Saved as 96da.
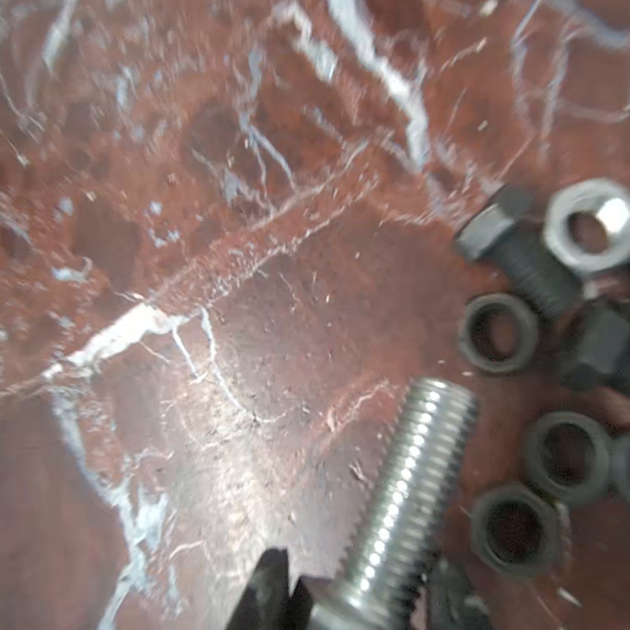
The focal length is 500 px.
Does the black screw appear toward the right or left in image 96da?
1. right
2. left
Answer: 1.
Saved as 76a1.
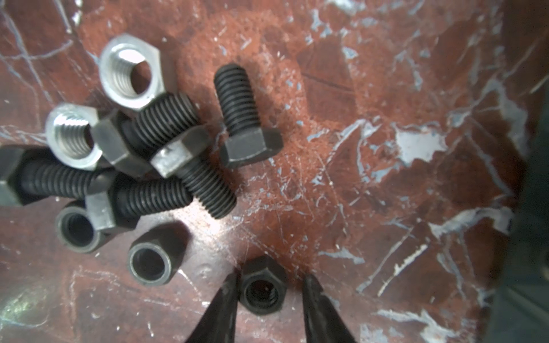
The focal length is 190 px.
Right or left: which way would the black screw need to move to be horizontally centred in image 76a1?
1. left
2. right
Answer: 2.
